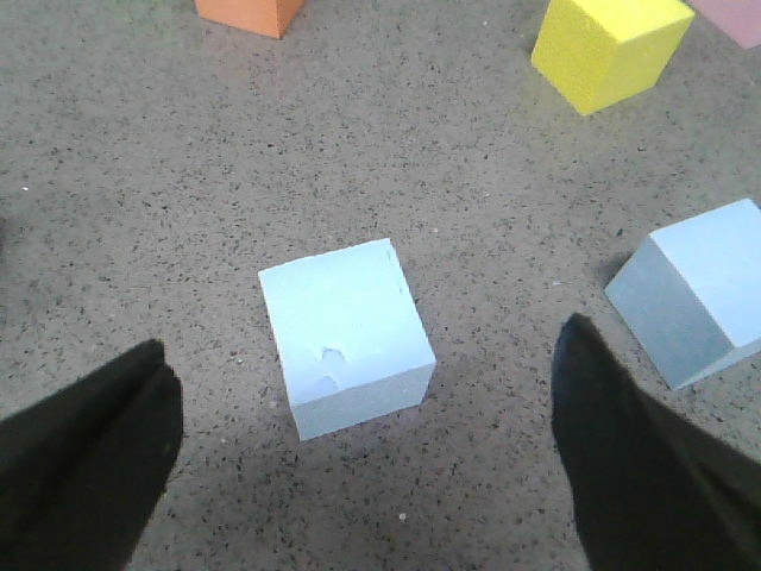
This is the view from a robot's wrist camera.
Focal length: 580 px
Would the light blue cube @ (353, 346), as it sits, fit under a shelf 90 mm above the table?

yes

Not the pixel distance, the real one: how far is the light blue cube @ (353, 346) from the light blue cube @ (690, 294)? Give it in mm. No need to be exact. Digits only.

147

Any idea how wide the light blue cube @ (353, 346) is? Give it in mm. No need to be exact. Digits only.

58

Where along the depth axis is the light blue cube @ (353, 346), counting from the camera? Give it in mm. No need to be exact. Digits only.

232

